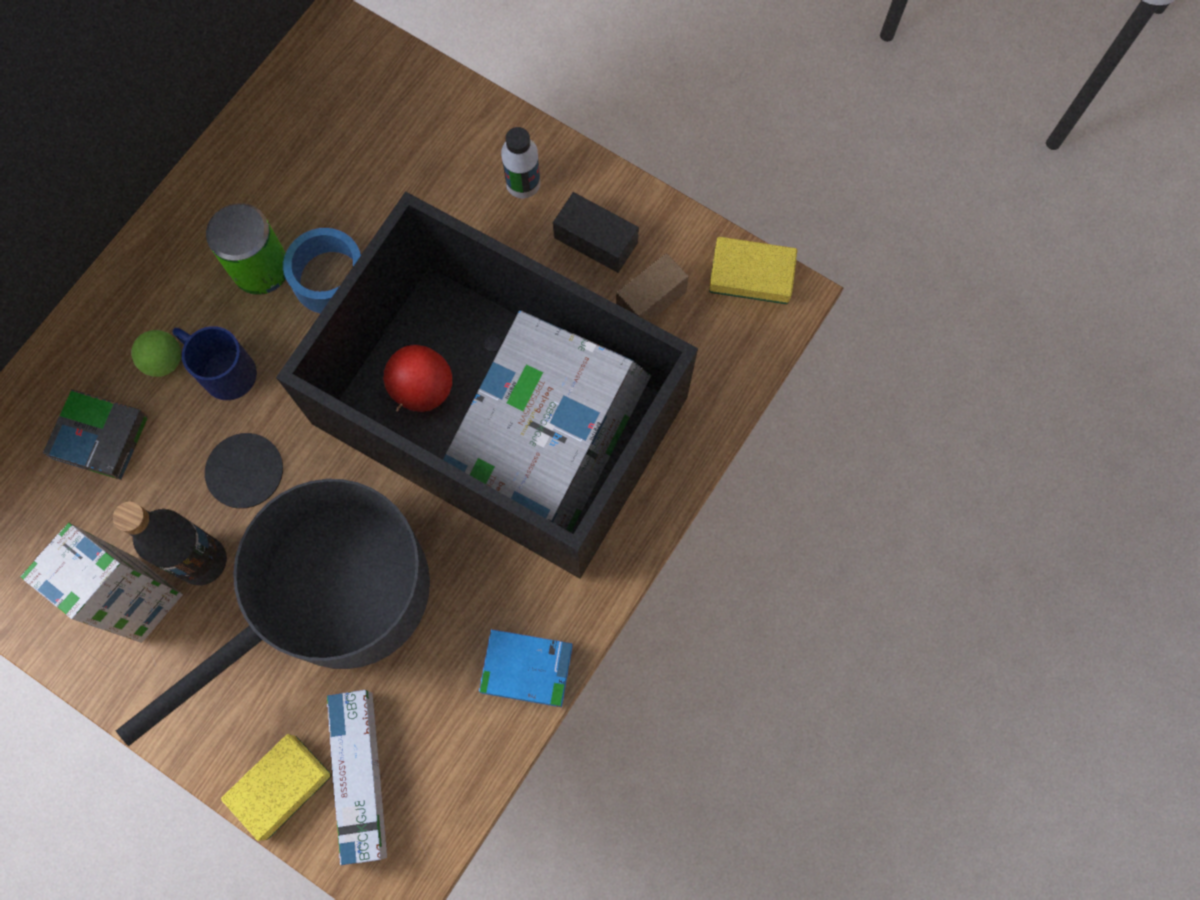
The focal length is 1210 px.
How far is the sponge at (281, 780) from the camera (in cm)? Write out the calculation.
Actual size ≈ 10.2 cm
Opposite edges: (241, 821), (311, 752)
Size in pixels = sqrt((311 - 241)^2 + (821 - 752)^2) = 98 px
Depth = focal length * actual size / size in pixels = 1210 * 10.2 / 98 = 125.9 cm
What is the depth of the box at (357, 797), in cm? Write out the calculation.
Actual size ≈ 18.0 cm
Opposite edges: (348, 692), (363, 861)
Size in pixels = sqrt((363 - 348)^2 + (861 - 692)^2) = 170 px
Depth = focal length * actual size / size in pixels = 1210 * 18.0 / 170 = 128.1 cm
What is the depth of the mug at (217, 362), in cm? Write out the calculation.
Actual size ≈ 9.2 cm
Opposite edges: (194, 332), (243, 394)
Size in pixels = sqrt((243 - 194)^2 + (394 - 332)^2) = 79 px
Depth = focal length * actual size / size in pixels = 1210 * 9.2 / 79 = 140.9 cm
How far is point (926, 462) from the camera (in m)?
2.100
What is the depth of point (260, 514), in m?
1.324
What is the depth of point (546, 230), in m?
1.543
